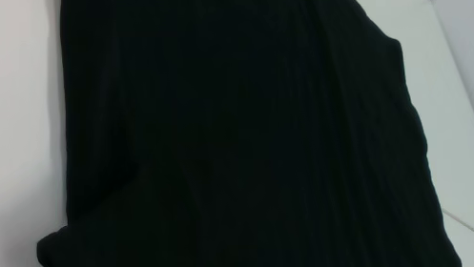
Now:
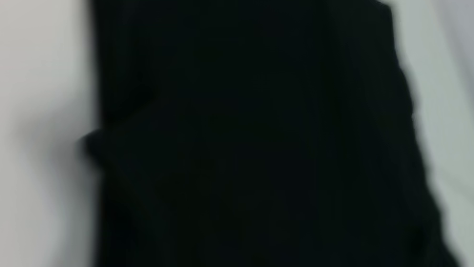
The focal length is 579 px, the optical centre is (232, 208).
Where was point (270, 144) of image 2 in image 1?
[267, 213]
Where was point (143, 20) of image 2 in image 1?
[121, 91]
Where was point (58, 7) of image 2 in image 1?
[21, 86]
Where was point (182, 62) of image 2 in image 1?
[166, 133]
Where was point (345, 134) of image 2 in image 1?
[350, 190]
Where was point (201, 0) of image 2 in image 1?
[188, 61]
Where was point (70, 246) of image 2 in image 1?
out of view
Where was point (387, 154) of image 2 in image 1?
[396, 206]
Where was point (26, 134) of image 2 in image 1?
out of view
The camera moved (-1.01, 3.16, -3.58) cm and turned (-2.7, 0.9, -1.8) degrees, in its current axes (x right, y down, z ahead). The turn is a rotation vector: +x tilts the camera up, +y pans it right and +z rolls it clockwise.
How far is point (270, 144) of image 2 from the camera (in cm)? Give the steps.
Match in image 1: (267, 213)
Lens distortion: small
With the camera's turn undone = (267, 213) rotated by (2.7, -0.9, 1.8) degrees = (258, 187)
Parallax in y = 187 - 144 = 43 px
Pixels from centre = 187 - 208 = -21 px
Depth = (focal length * move down - pixels from centre * move ahead) / parallax = (579 * 3.16 - (-21) * (-3.58)) / 43 = (1829.64 - 75.18) / 43 = 1754.46 / 43 = 40.8 cm
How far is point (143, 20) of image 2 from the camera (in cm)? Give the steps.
Match in image 1: (121, 91)
Lens distortion: small
With the camera's turn undone = (121, 91) rotated by (2.7, -0.9, 1.8) degrees = (114, 58)
Parallax in y = 58 - 20 = 38 px
Pixels from centre = 58 - 208 = -150 px
Depth = (focal length * move down - pixels from centre * move ahead) / parallax = (579 * 3.16 - (-150) * (-3.58)) / 38 = (1829.64 - 537) / 38 = 1292.64 / 38 = 34.0 cm
